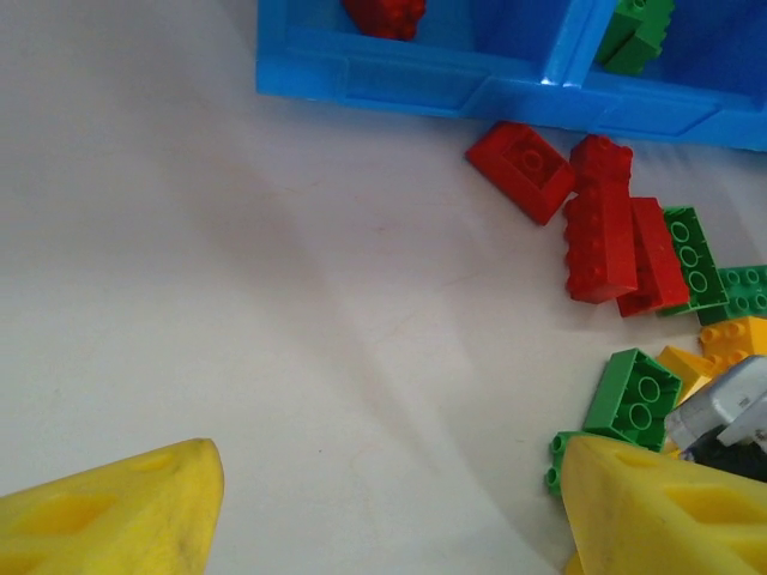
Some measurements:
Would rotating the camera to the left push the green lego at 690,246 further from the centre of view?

yes

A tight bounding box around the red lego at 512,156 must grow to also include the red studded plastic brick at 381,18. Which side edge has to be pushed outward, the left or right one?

left

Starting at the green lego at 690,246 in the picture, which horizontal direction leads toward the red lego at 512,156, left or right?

left

